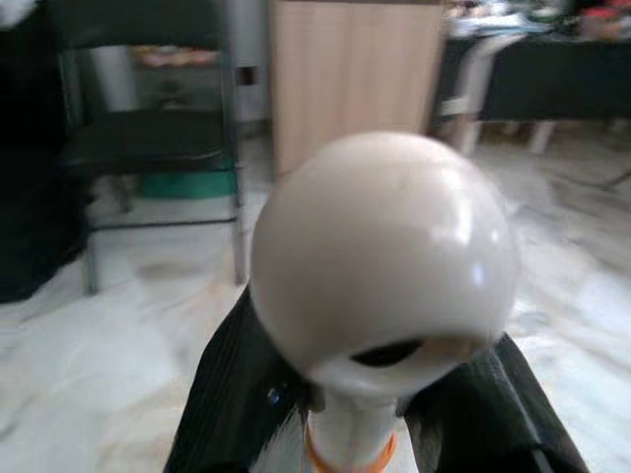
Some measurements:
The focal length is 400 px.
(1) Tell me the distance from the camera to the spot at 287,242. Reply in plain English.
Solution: Roughly 63 mm.
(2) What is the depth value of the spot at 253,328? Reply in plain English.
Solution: 70 mm from the camera.
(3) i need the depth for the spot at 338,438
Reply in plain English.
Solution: The spot at 338,438 sits about 89 mm away.
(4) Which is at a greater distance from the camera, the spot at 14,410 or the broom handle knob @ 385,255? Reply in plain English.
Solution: Looks like the spot at 14,410.
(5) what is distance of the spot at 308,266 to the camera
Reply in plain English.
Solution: The spot at 308,266 sits about 61 mm away.
